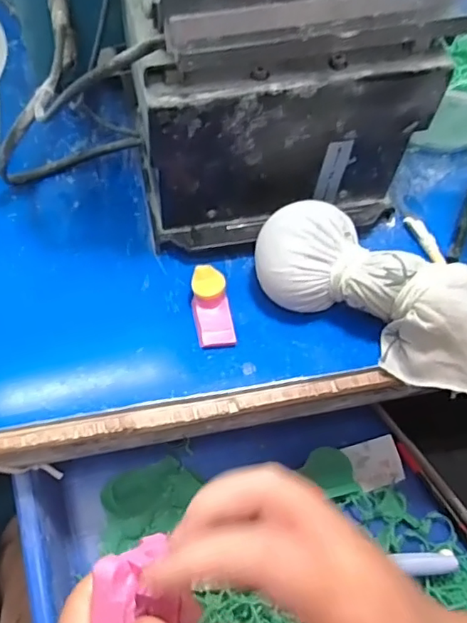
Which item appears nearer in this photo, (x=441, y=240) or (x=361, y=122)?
(x=361, y=122)

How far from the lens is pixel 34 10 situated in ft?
1.26

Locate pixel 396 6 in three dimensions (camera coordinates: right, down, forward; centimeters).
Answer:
(6.4, -12.2, 25.2)

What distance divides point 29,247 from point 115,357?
0.352 ft

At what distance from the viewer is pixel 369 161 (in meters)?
0.35

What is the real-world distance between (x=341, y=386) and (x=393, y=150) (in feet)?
0.47

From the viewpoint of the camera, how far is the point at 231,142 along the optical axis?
0.31m

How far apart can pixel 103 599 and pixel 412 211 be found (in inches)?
12.44

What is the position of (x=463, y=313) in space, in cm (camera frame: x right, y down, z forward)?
(11.7, 0.5, 30.4)

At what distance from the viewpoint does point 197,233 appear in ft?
1.17

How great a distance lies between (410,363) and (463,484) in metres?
0.20

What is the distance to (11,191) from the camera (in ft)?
1.26

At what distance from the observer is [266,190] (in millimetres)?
353

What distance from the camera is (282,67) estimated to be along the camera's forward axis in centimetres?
29.8

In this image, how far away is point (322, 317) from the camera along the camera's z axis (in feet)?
1.13

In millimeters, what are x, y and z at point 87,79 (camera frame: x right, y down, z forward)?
(-73, -109, 270)

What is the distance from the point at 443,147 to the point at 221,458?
278 millimetres

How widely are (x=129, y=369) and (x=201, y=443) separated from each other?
133 millimetres

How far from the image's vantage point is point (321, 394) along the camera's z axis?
32.2cm
